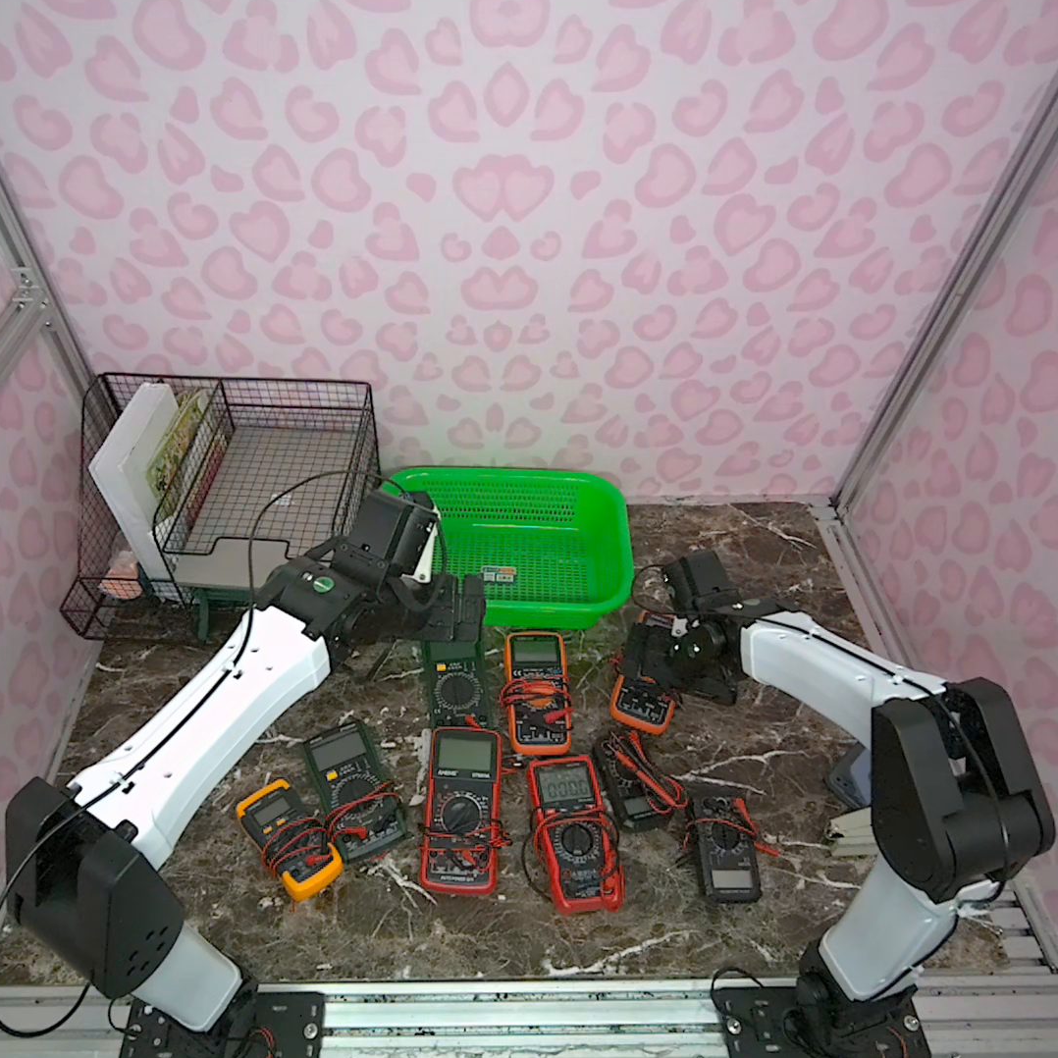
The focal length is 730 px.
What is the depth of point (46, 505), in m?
1.002
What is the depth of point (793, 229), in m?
0.927
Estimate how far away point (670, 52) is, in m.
0.789
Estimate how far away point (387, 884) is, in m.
0.849
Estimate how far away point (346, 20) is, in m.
0.769
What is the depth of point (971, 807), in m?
0.490
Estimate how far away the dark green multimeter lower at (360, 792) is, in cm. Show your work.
Actual size ≈ 9.2 cm
Edges: (322, 802), (397, 781)
Apparent size = sqrt((397 - 322)^2 + (802 - 781)^2) = 78 px
Distance = focal length * actual size / apparent size = 730 * 9.2 / 78 = 86.1 cm
